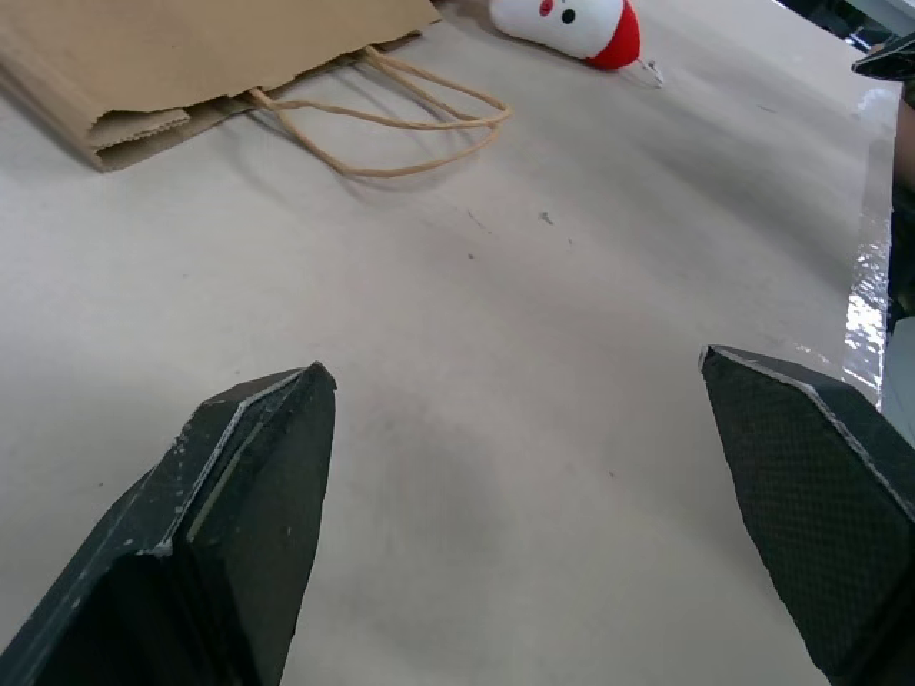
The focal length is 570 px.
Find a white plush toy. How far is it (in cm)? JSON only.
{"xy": [595, 32], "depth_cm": 33.2}
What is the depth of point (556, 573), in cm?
14.4
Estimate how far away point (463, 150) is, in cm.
24.5
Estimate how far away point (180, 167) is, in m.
0.184
